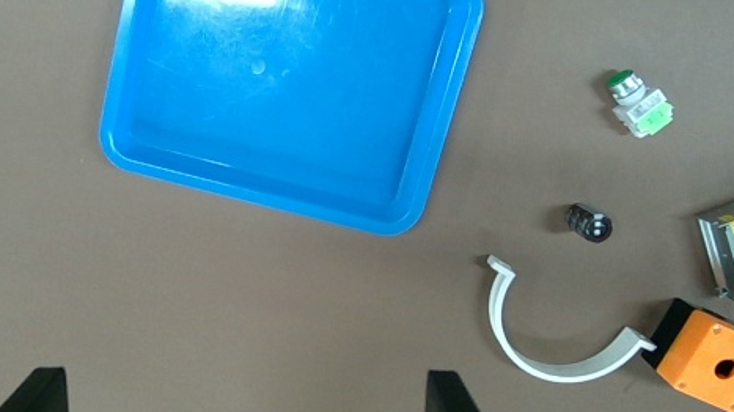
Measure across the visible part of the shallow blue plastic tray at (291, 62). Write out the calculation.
True size ≈ 33.3 cm
Edge pixels: (120, 26), (453, 110)
Size in the image = sqrt((453 - 120)^2 + (110 - 26)^2) = 343 px
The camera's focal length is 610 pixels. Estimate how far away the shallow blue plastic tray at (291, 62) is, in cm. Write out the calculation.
Distance = focal length * true size / size in the image = 610 * 33.3 / 343 = 59.2 cm
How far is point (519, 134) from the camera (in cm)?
61.8
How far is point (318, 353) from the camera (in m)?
0.675
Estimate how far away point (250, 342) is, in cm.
67.6
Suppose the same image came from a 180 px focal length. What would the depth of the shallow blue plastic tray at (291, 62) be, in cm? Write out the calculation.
Distance = focal length * true size / size in the image = 180 * 33.3 / 343 = 17.5 cm
